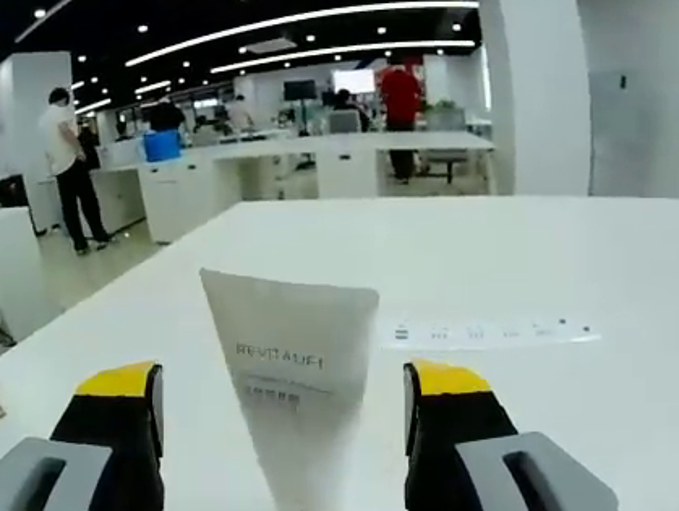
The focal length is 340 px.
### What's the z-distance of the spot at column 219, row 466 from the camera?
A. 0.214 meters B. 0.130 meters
A.

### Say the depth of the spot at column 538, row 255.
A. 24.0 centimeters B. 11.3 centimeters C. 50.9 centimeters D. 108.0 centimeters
C.

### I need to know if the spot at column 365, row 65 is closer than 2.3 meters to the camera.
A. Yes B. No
B.

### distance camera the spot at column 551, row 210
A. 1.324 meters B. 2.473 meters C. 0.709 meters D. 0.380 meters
C.

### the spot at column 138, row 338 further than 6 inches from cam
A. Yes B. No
A.

